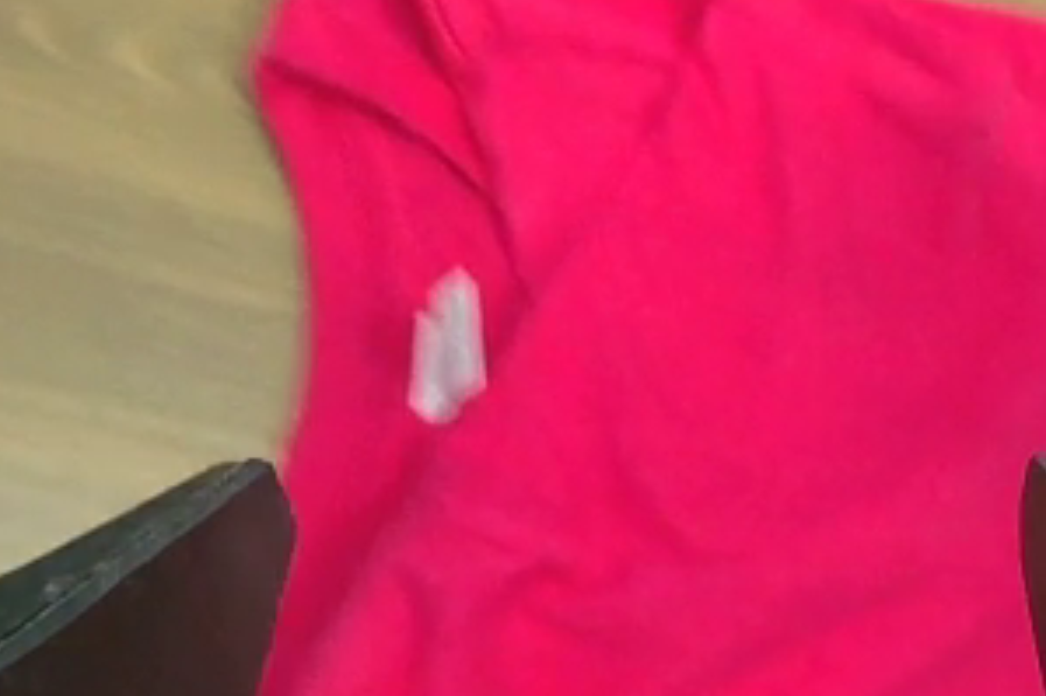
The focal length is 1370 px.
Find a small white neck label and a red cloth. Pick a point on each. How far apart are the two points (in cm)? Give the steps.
Small white neck label: pixel (453, 334), depth ≈ 33.5 cm
Red cloth: pixel (823, 246), depth ≈ 37.7 cm
Difference across the image ≈ 9.7 cm
Depth difference = 37.7 - 33.5 = 4.2 cm
Total distance = √(difference across the image² + depth difference²) = √(9.7² + 4.2²) = 10.6 cm
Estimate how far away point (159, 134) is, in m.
0.333
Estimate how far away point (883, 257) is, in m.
0.383
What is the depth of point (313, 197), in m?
0.338
